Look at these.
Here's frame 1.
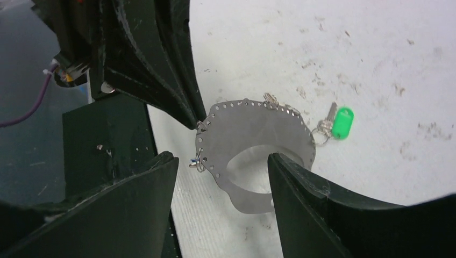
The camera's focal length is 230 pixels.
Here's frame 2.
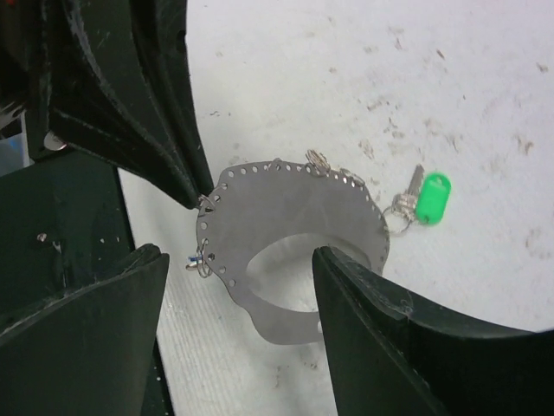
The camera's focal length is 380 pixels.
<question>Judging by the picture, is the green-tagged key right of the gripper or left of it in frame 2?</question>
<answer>right</answer>
